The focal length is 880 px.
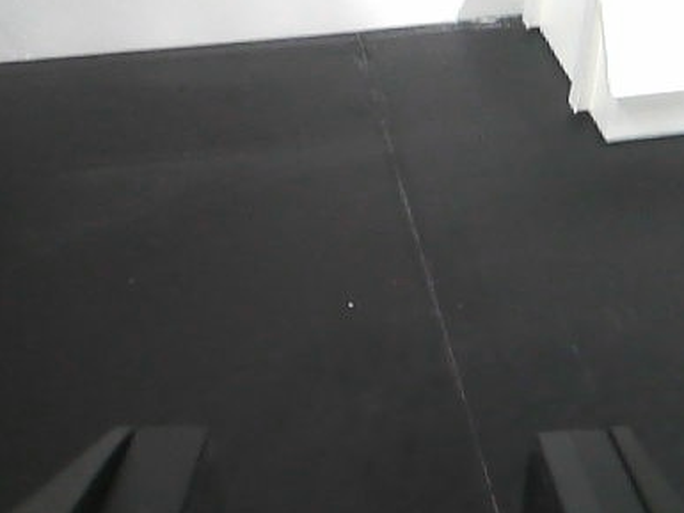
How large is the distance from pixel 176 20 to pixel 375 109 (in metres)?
0.200

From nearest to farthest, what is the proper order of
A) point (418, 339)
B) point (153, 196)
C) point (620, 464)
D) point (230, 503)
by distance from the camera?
1. point (620, 464)
2. point (230, 503)
3. point (418, 339)
4. point (153, 196)

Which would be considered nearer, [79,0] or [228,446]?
[228,446]

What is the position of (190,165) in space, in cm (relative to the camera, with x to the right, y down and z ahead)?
(-10.7, -6.4, 62.8)

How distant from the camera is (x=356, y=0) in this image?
752 millimetres

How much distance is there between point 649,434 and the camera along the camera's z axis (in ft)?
1.416

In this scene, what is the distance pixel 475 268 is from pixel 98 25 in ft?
1.331

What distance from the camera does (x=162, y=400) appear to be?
1.534ft

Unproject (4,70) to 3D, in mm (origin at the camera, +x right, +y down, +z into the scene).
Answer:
(-279, -155, 745)

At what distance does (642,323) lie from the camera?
0.488 meters

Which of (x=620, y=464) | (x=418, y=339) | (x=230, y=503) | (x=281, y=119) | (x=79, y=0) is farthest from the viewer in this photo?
(x=79, y=0)

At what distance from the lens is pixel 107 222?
58.5 centimetres

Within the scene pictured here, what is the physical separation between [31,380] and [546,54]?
472mm

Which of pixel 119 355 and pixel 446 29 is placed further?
pixel 446 29

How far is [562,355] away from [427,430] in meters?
0.090

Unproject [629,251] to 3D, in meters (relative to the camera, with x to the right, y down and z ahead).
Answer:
(0.177, -0.003, 0.534)

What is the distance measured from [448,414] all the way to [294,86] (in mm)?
346

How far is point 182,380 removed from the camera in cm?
47.8

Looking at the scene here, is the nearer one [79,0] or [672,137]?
[672,137]

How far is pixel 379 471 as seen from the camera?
0.426 metres

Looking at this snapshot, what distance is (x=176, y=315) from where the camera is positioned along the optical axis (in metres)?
0.515

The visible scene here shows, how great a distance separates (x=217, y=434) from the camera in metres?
0.449

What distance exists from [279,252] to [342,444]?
154mm
